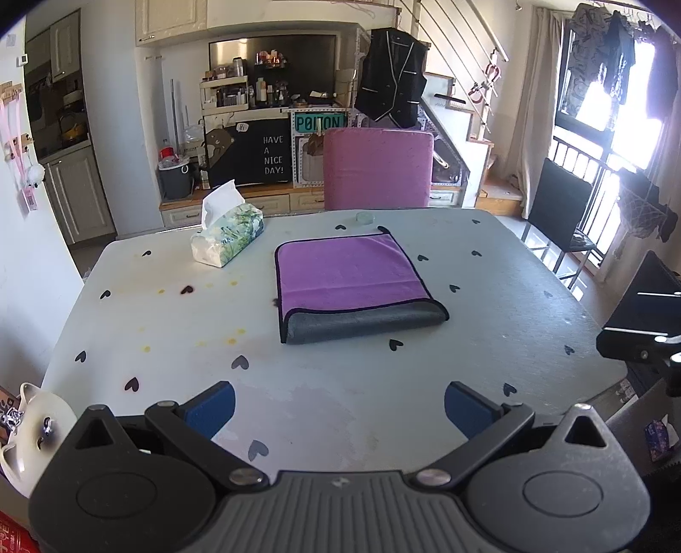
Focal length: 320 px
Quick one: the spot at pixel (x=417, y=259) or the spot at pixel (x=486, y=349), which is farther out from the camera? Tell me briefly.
The spot at pixel (x=417, y=259), by depth.
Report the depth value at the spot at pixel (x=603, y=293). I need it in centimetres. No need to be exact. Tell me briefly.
The camera is 192 cm from the spot at pixel (x=603, y=293).
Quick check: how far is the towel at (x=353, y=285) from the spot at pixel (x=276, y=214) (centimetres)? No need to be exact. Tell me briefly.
Estimated: 184 cm.
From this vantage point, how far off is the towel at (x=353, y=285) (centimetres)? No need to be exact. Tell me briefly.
Somewhere near 63 cm.
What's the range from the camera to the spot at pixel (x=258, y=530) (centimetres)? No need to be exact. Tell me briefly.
It's roughly 5 cm from the lens.
